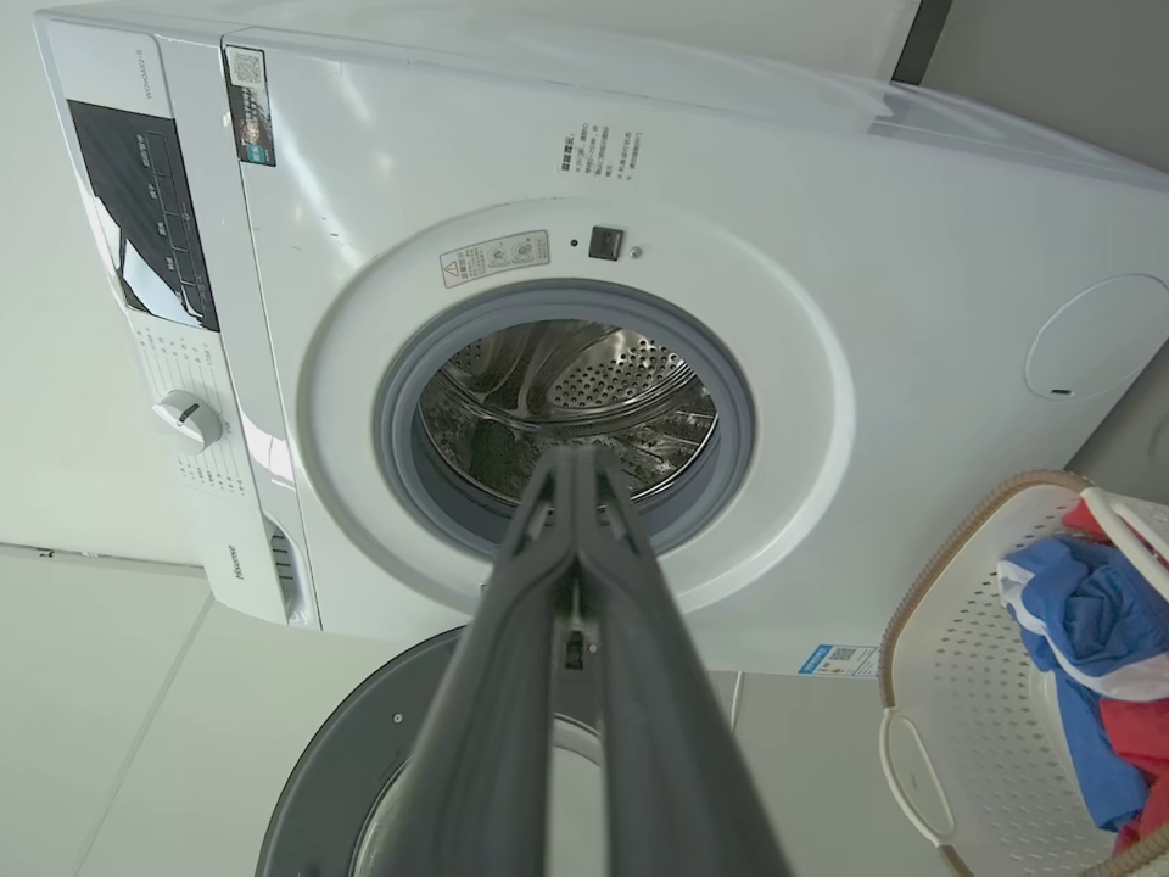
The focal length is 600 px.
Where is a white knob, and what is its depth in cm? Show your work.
Location: (184, 418)
Edge pixels: (166, 396), (209, 446)
Size in pixels = sqrt((209 - 166)**2 + (446 - 396)**2) = 66 px
Real size ~ 5.3 cm
Depth = focal length * real size / size in pixels = 600 * 5.3 / 66 = 48.2 cm
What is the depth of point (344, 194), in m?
0.385
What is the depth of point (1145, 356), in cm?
45.9
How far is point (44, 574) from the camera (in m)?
1.283
